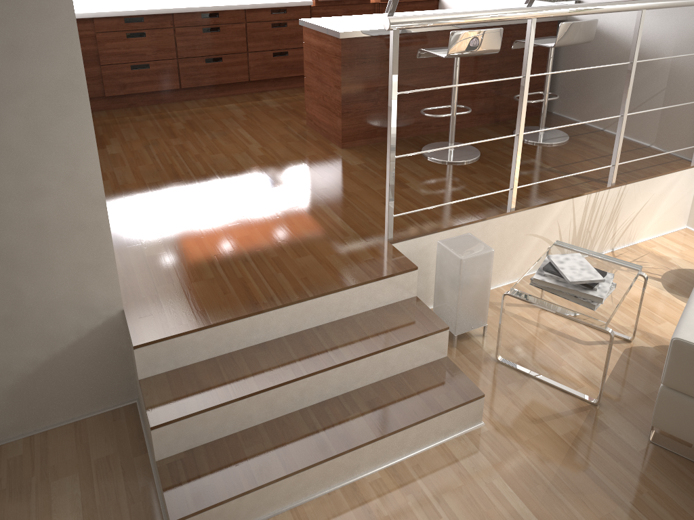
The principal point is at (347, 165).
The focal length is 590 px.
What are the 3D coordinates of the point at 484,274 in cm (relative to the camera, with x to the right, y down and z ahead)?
(63, 50, 273)

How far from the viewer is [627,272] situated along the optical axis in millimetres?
2670

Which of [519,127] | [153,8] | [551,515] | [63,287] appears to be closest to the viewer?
[551,515]

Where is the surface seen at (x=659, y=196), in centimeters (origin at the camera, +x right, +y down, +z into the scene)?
(195, 19, 369)

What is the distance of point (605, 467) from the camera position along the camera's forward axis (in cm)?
217

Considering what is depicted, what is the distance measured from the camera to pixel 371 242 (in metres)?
2.83

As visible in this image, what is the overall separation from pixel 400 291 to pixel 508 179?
4.19ft

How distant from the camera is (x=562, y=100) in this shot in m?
4.74

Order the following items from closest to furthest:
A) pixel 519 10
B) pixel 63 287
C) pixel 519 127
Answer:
1. pixel 63 287
2. pixel 519 10
3. pixel 519 127

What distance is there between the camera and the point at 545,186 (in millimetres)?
3445

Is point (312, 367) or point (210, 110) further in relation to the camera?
point (210, 110)

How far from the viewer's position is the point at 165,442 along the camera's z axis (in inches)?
79.2

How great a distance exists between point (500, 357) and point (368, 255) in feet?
2.51

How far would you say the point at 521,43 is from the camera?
4.15 m

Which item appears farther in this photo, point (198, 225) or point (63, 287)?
point (198, 225)

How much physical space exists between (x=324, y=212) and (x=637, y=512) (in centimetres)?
182

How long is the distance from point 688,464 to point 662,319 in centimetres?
94

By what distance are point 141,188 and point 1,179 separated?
4.75 feet

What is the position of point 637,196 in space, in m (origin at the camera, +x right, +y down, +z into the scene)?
(1.76, 0.19, 3.59)

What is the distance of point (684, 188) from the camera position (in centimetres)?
379

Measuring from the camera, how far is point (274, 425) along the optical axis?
2165 mm

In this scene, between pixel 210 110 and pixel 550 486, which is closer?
pixel 550 486

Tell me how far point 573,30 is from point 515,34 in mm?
636
